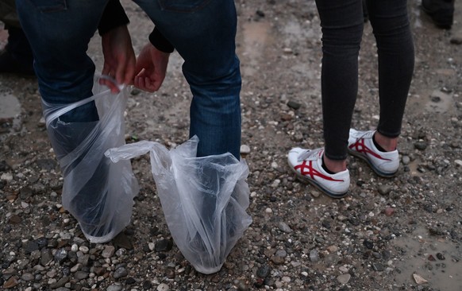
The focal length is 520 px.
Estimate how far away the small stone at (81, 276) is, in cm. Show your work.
Endpoints: (74, 275), (88, 275)
Real size: about 4.7 cm
Size in the image = 88 - 74 = 14 px
Depth = focal length * real size / size in the image = 520 * 4.7 / 14 = 174.6 cm
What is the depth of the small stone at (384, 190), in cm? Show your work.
Endpoints: (377, 190), (391, 190)
Real size: about 5.5 cm
Size in the image = 391 - 377 = 14 px
Depth = focal length * real size / size in the image = 520 * 5.5 / 14 = 204.3 cm
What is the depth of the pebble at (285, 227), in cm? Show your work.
Endpoints: (278, 223), (291, 231)
Real size: about 5.6 cm
Size in the image = sqrt((291 - 278)^2 + (231 - 223)^2) = 15 px
Depth = focal length * real size / size in the image = 520 * 5.6 / 15 = 194.1 cm
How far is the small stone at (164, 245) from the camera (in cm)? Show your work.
Endpoints: (154, 244), (173, 244)
Real size: about 6.5 cm
Size in the image = 173 - 154 = 19 px
Depth = focal length * real size / size in the image = 520 * 6.5 / 19 = 177.9 cm
